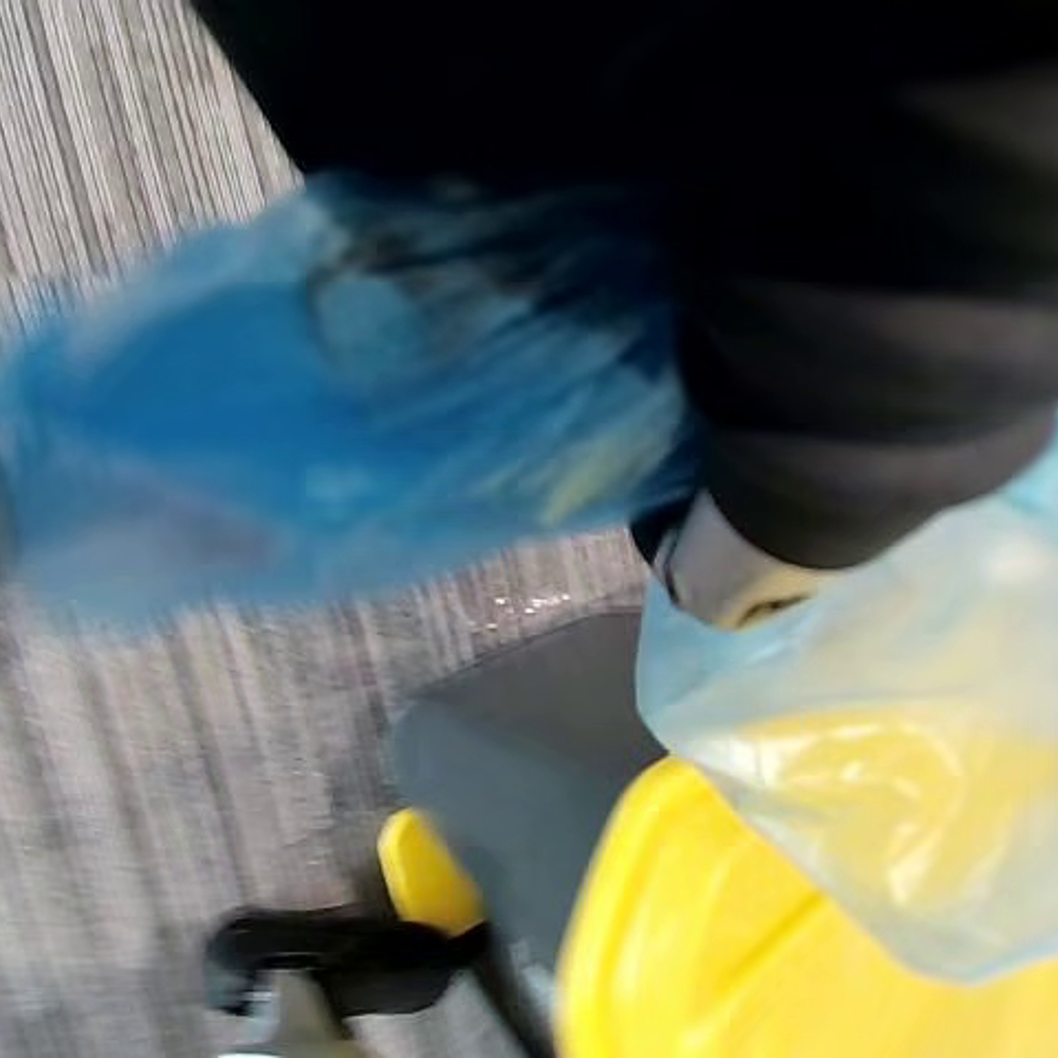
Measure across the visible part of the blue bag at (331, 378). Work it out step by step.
Actual size ≈ 5.2 cm
Edges: (292, 194), (377, 591)
Apparent size = √((377 - 292)² + (591 - 194)²) = 406 px
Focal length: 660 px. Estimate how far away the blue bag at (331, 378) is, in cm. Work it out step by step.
Distance from the camera = focal length · actual size / apparent size = 660 · 5.2 / 406 = 8.5 cm
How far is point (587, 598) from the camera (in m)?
0.67
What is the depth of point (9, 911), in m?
0.42
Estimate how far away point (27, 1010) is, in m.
0.42
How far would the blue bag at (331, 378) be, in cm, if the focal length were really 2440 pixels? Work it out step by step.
Distance from the camera = focal length · actual size / apparent size = 2440 · 5.2 / 406 = 31.3 cm
